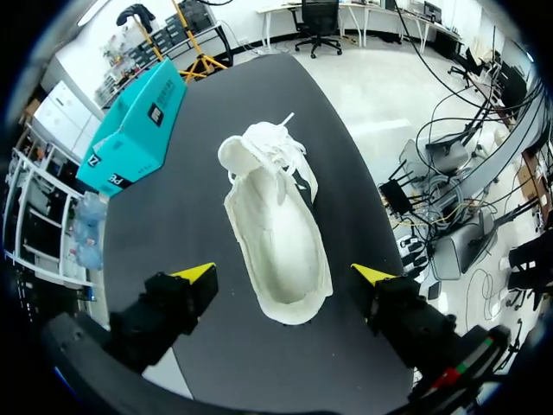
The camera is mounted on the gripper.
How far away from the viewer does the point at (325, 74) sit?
Close to 1559 millimeters.
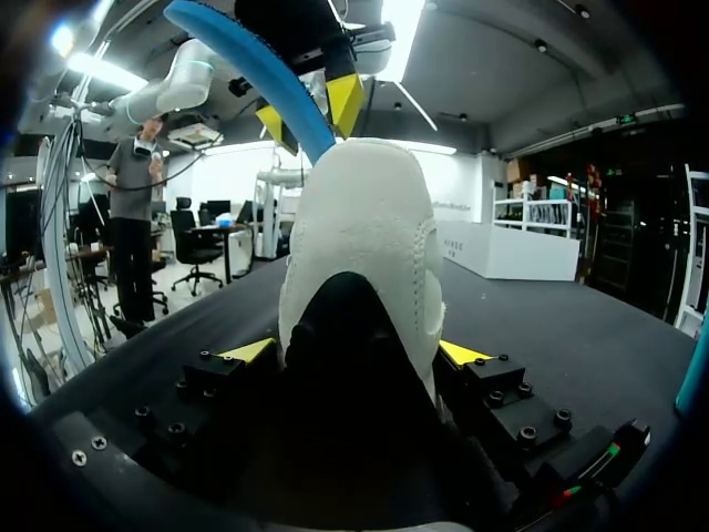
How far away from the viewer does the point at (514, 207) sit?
Close to 3852 millimeters.
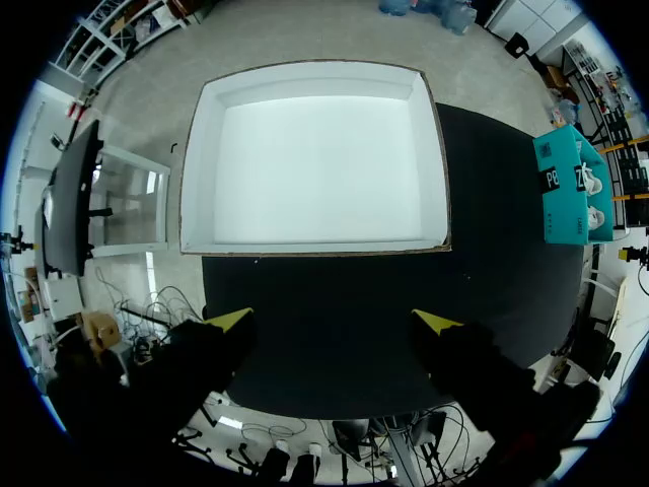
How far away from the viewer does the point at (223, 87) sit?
Close to 274 millimeters.
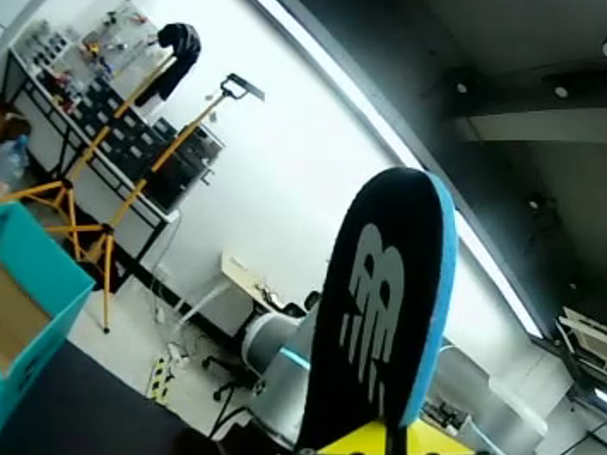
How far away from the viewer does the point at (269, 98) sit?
Close to 3283 millimeters.
